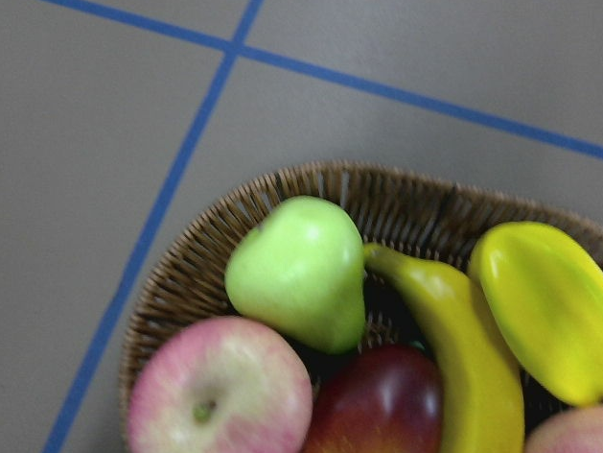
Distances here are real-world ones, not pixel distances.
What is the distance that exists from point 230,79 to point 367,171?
131 mm

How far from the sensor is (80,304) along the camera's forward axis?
0.274 m

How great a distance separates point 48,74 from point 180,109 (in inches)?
3.89

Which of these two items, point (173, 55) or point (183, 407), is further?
point (173, 55)

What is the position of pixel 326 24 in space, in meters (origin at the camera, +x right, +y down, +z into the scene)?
(0.018, -0.149, 0.326)

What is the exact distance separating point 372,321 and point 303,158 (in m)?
0.117

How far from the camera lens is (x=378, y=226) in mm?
264

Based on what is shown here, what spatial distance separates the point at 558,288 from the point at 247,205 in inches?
6.33

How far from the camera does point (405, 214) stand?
25.9cm

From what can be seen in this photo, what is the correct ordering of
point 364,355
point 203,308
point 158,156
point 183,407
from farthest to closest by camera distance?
1. point 158,156
2. point 203,308
3. point 364,355
4. point 183,407

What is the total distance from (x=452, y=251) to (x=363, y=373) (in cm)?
10.2

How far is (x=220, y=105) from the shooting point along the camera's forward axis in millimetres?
309

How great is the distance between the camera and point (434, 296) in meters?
0.214

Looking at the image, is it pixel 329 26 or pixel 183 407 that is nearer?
pixel 183 407

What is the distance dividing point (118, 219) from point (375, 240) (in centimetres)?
16.5

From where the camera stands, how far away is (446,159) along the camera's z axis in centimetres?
30.2

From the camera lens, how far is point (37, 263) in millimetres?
280

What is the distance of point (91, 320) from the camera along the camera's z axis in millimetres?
272

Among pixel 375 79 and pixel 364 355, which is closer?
pixel 364 355

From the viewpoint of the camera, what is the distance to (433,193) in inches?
9.79

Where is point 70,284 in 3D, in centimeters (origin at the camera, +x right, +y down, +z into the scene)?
(-14.4, 3.6, 27.7)

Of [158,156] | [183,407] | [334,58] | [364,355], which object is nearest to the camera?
[183,407]

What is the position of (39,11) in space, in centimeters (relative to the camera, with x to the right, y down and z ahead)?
(-19.3, -15.9, 32.4)
